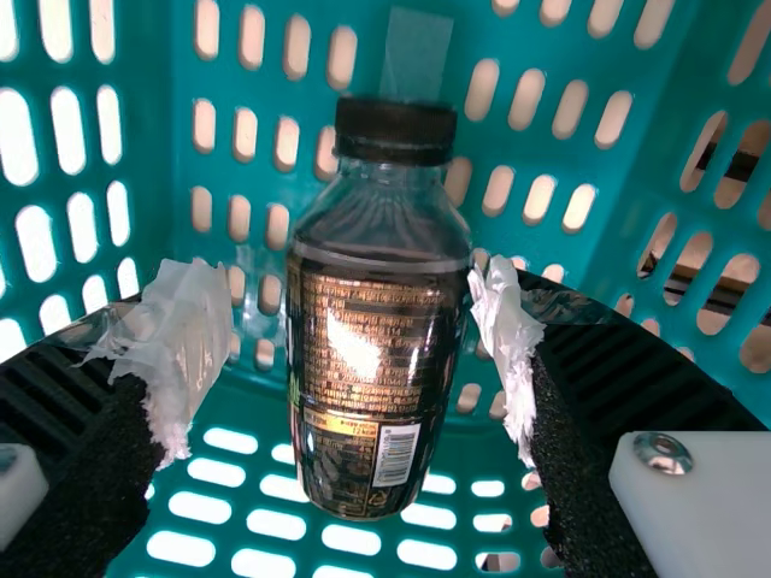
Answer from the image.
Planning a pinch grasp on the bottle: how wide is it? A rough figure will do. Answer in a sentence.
The bottle is roughly 0.06 m across.

